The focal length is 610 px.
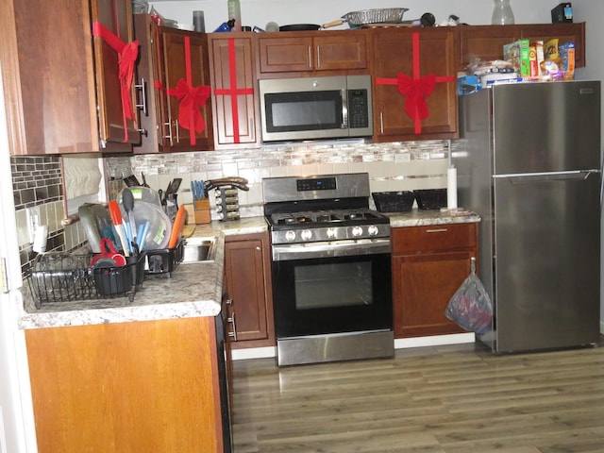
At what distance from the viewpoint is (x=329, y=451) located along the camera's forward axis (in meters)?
2.65

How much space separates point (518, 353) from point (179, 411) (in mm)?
2587

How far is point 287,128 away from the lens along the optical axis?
3.90 meters

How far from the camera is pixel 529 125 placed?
361 centimetres

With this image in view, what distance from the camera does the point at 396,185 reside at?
436cm

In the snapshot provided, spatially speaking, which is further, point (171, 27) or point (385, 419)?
point (171, 27)

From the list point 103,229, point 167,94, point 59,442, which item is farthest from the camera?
point 167,94

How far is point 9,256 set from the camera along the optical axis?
1772mm

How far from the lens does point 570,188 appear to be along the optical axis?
3689 mm

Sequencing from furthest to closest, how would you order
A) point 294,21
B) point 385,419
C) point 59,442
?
1. point 294,21
2. point 385,419
3. point 59,442

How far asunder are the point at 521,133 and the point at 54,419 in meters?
2.93

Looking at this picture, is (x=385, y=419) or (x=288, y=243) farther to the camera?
(x=288, y=243)

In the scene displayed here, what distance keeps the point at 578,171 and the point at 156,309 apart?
2879 millimetres

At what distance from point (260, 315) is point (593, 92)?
7.86ft

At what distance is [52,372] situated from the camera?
5.82 ft

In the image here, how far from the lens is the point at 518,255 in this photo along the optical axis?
370 cm

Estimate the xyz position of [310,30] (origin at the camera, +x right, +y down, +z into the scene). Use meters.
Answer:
(0.05, -1.25, 3.90)

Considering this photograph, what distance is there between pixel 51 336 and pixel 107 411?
0.27 metres

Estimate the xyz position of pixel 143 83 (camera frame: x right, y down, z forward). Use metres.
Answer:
(-0.67, -0.60, 2.58)

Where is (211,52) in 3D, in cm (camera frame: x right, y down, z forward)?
(-56, -109, 383)

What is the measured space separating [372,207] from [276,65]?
1.20 m

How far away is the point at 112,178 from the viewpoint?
133 inches
